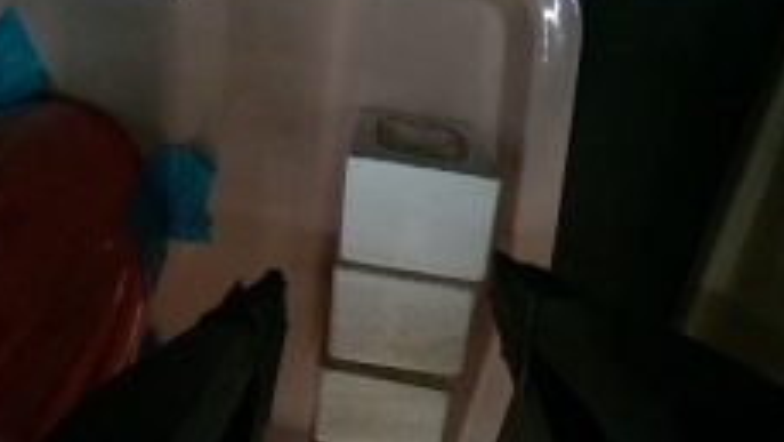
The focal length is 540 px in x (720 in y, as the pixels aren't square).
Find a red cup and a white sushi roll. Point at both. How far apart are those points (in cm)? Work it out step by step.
Red cup: at (25, 303), depth ≈ 10.8 cm
White sushi roll: at (402, 337), depth ≈ 14.2 cm
Offset in the image plane ≈ 7.9 cm
Depth offset = 14.2 - 10.8 = 3.4 cm
Total distance = √(offset in the image plane² + depth offset²) = √(7.9² + 3.4²) = 8.6 cm
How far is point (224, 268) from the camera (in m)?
0.181
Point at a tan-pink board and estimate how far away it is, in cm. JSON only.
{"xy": [333, 29], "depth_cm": 15.3}
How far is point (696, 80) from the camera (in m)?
0.149
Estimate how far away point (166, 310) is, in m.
0.187
